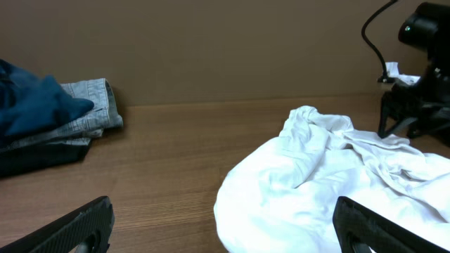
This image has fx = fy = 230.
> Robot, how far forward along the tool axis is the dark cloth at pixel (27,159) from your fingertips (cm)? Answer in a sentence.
The axial distance from the jaws to the dark cloth at pixel (27,159) is 22.7 centimetres.
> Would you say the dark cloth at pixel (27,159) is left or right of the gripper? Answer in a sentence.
From the hand's current position, the dark cloth at pixel (27,159) is to the left.
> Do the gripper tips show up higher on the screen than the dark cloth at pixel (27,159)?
No.
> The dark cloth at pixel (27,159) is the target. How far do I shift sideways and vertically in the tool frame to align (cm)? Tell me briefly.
The gripper should go 31.4 centimetres left and 13.1 centimetres down.
